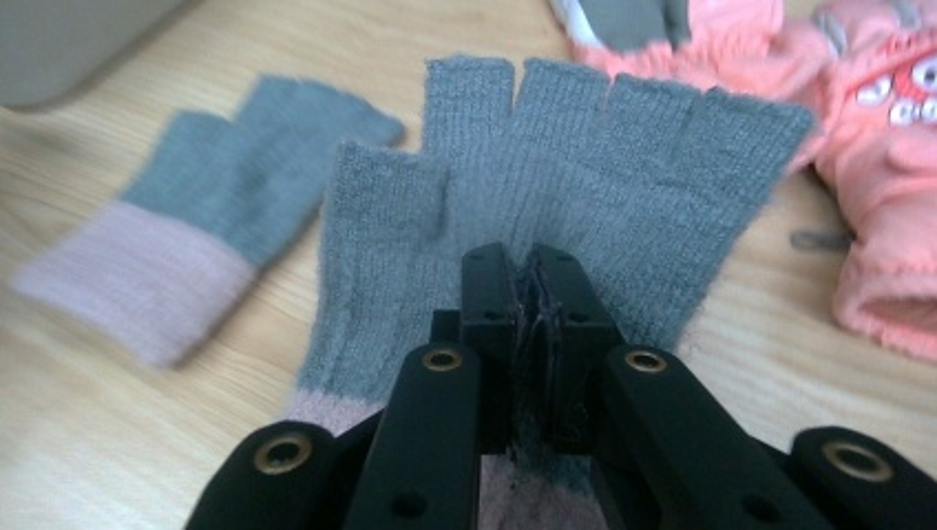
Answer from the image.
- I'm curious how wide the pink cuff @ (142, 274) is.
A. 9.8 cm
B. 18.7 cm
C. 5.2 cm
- C.
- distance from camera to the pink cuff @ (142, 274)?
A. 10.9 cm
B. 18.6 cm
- B.
